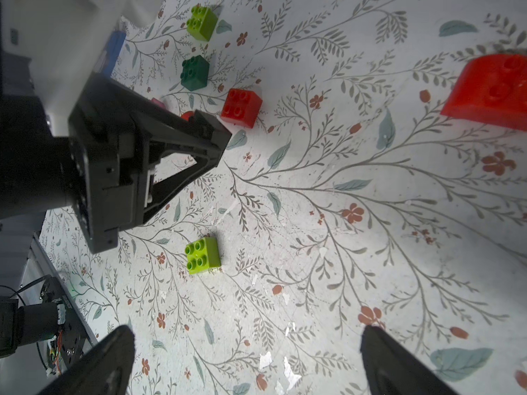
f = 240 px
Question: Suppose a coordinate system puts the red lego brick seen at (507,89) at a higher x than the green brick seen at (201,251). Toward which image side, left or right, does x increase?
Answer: Right

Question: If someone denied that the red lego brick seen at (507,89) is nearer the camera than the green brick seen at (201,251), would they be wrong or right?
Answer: Wrong

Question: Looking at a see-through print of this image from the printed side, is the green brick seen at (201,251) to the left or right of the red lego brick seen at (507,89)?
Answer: Left

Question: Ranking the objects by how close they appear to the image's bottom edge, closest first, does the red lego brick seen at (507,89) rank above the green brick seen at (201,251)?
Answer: No

